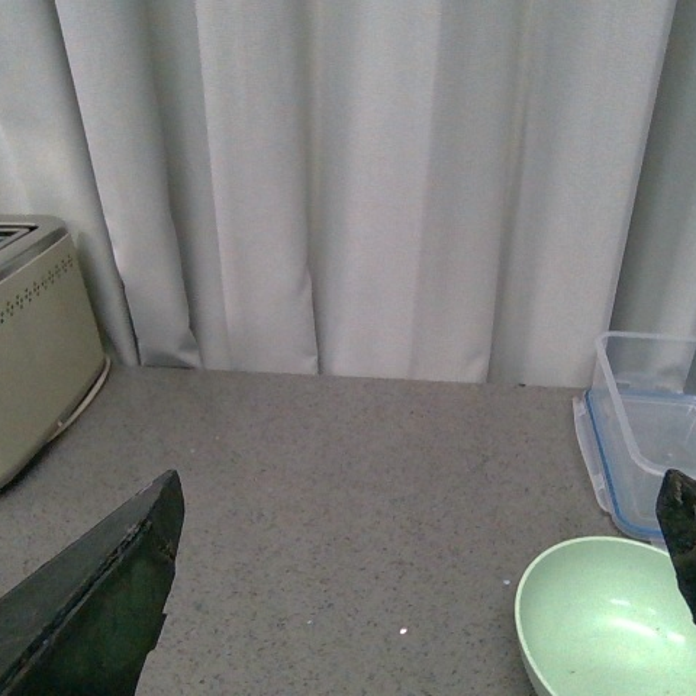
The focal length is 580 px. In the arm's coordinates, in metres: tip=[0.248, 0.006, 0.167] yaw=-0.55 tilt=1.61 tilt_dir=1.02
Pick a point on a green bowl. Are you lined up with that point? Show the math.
Green bowl: at (615, 628)
Going straight down, the gripper lands: below the picture
Offset right in the picture ≈ 0.151 m
Offset up in the picture ≈ 0.171 m
Picture right, in the arm's axes = (cos(yaw), sin(yaw)) = (cos(-0.55), sin(-0.55)) = (0.853, -0.523)
Picture up, in the arm's axes = (-sin(yaw), cos(yaw)) = (0.523, 0.853)
Move = offset right × picture right + offset up × picture up = 0.151 × (0.853, -0.523) + 0.171 × (0.523, 0.853) = (0.218, 0.067) m
Goal = tip + move = (0.248, 0.006) + (0.218, 0.067) = (0.466, 0.073) m
Length of the move = √(0.218² + 0.067²) = 0.228 m
Lined up (within 0.02 m)? 0.228 ≥ 0.02, so no
